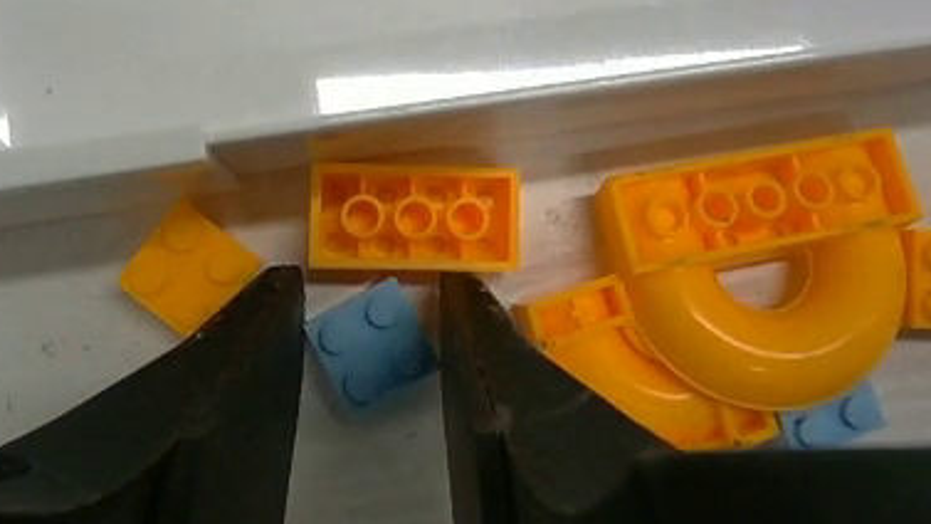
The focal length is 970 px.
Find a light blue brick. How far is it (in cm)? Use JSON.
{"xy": [848, 418], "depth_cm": 15.0}
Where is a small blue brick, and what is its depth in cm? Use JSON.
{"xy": [371, 344], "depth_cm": 14.7}
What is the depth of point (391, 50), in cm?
15.5
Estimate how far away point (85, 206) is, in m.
0.14
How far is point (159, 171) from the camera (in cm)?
11.7
